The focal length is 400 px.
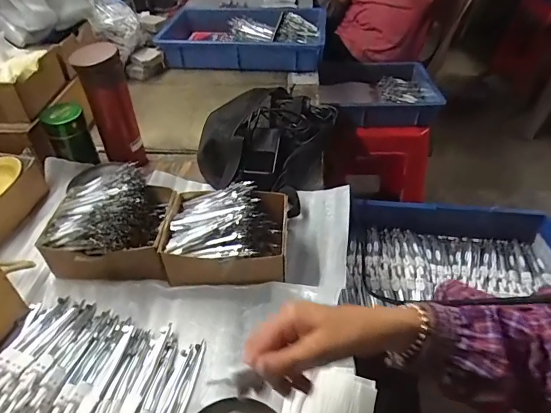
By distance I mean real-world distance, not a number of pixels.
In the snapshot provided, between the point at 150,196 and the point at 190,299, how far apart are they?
169 millimetres

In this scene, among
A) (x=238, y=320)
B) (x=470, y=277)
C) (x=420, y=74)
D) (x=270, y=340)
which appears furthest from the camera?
(x=420, y=74)

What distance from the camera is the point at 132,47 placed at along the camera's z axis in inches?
37.64

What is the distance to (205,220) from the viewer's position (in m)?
0.525

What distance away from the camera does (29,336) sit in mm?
466

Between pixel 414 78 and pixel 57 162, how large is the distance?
1019mm

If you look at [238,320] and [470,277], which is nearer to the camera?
[238,320]

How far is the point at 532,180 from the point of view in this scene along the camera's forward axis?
5.481 ft

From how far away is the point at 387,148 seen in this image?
1160 millimetres

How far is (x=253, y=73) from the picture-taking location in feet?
3.263

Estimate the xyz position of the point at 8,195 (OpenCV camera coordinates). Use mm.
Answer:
(-399, -17, 592)

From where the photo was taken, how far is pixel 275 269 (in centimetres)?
50.4

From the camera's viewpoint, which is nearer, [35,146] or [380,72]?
[35,146]

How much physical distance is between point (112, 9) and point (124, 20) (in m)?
0.032

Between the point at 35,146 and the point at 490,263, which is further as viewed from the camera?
the point at 490,263

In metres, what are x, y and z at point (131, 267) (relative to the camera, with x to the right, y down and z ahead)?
(-0.191, 0.081, 0.531)

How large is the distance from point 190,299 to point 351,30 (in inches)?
48.08

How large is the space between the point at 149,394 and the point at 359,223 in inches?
19.85

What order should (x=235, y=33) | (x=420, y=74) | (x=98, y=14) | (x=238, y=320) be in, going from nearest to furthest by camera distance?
(x=238, y=320) → (x=98, y=14) → (x=235, y=33) → (x=420, y=74)

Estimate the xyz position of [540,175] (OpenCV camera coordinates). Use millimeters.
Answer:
(1088, -128, 1679)

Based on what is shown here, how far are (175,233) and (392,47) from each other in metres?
1.174

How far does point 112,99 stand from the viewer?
641mm

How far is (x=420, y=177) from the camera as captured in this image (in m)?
1.532
